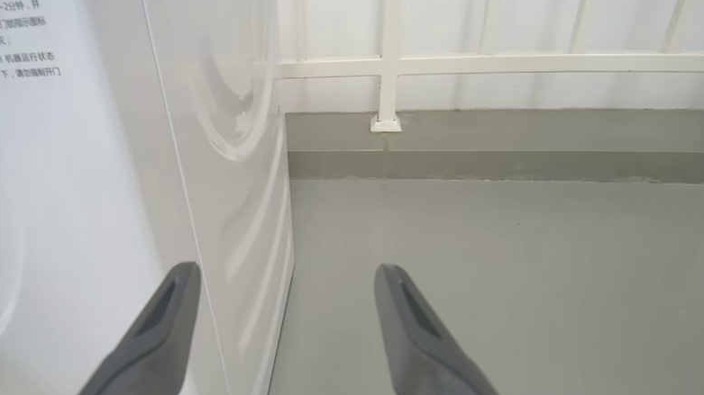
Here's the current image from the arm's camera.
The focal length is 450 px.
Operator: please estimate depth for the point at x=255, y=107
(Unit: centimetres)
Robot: 41.3 cm
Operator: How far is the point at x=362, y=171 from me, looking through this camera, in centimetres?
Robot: 97.0 cm
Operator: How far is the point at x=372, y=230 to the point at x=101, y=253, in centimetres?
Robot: 62.4 cm
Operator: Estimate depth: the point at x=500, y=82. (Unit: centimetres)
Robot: 106.6 cm
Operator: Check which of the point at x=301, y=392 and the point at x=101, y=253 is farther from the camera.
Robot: the point at x=301, y=392
